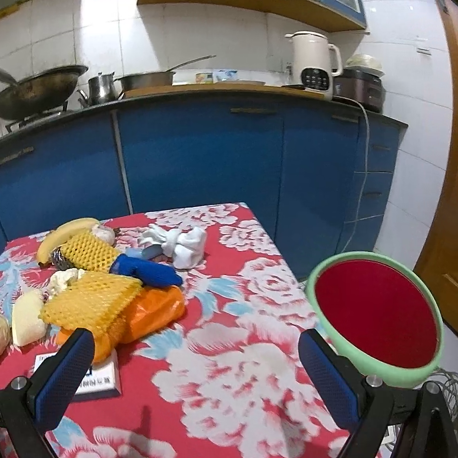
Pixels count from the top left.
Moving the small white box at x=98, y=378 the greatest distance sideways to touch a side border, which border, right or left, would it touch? Right.
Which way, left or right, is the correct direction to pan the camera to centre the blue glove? Left.
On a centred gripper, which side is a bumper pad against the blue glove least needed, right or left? Right.
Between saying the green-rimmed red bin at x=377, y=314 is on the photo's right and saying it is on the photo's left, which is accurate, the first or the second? The first.
